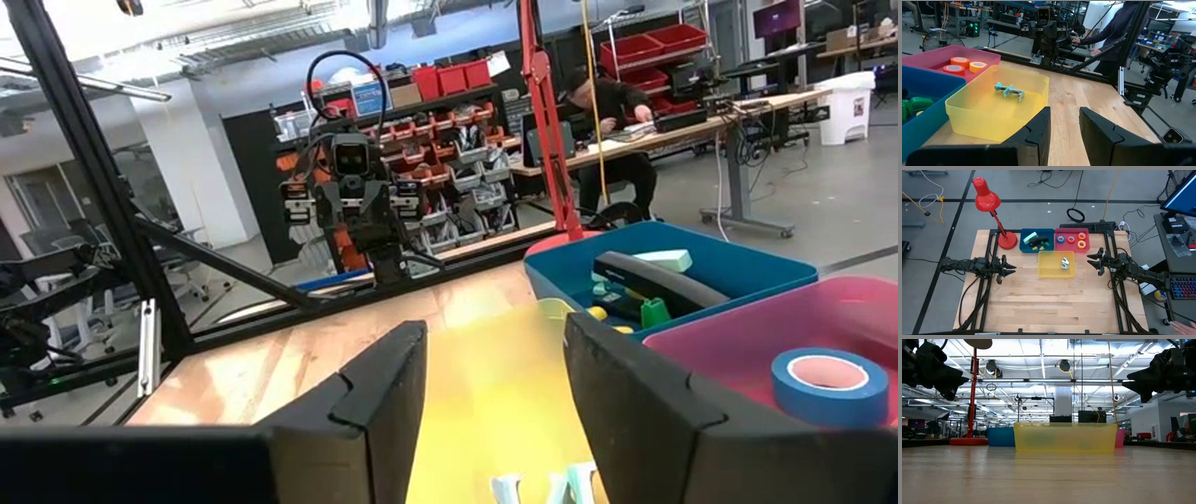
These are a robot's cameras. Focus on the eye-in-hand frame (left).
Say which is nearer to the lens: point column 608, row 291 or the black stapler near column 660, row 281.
black stapler near column 660, row 281
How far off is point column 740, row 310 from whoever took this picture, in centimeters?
34.3
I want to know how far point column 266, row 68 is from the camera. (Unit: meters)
4.679
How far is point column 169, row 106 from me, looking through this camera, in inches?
178.6
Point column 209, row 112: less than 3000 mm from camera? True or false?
False.
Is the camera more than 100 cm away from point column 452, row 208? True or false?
True.
